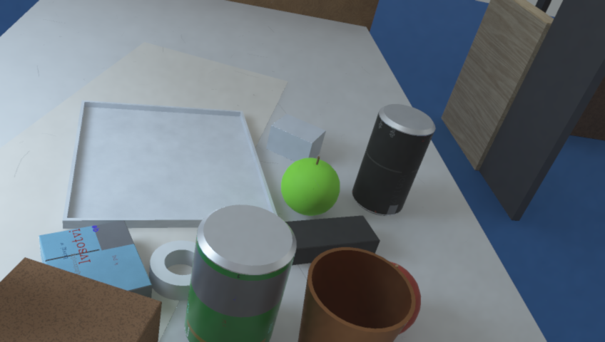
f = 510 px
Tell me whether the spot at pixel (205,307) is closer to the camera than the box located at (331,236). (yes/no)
Yes.
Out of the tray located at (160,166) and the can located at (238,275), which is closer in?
The can.
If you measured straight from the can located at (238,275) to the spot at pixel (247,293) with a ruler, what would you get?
0.7 inches.
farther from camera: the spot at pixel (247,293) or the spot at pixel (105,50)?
The spot at pixel (105,50).
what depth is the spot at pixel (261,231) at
15.0 inches.
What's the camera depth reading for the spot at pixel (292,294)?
19.1 inches.
